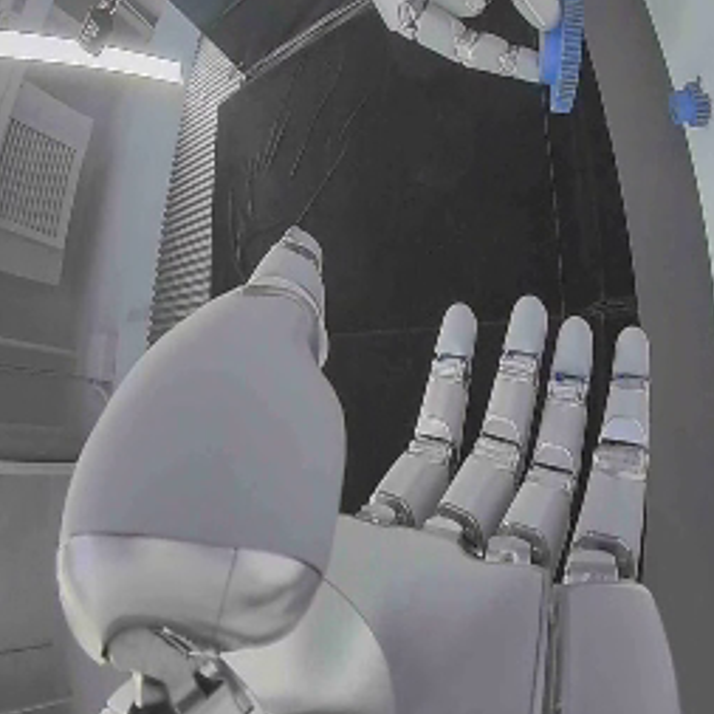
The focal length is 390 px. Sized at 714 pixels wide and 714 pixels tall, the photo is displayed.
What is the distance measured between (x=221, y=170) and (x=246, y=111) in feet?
0.687

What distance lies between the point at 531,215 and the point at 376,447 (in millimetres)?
514

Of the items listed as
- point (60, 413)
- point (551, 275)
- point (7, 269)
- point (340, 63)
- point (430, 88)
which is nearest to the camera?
point (551, 275)

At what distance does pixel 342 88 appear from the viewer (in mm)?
965

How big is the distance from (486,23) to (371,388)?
2.377ft

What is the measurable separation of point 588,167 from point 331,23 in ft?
3.106

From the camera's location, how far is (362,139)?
3.024ft

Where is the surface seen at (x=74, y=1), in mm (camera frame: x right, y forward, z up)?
(-1747, 1555, 1711)

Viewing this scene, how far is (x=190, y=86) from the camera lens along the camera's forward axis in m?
1.568

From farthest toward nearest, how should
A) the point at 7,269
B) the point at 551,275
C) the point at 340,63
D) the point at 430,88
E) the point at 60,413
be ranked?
the point at 60,413 > the point at 7,269 > the point at 340,63 > the point at 430,88 > the point at 551,275

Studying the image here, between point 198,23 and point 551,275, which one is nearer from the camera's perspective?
point 551,275

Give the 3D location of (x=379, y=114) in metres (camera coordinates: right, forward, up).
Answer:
(0.059, 0.889, 0.490)

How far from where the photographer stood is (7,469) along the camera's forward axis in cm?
144.5

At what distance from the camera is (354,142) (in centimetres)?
93.8

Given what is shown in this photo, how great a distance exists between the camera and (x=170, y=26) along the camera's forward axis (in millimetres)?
1766

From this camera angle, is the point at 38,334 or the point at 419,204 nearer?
the point at 419,204

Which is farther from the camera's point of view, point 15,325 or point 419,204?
point 15,325

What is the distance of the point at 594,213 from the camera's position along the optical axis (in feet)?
1.877

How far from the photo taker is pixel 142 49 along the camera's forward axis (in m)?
1.840

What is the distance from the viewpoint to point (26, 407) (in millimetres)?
1695

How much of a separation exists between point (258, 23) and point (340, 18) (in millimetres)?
304

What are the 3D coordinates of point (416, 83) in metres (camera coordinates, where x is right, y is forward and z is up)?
(0.146, 0.819, 0.523)

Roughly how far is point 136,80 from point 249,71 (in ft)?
3.881
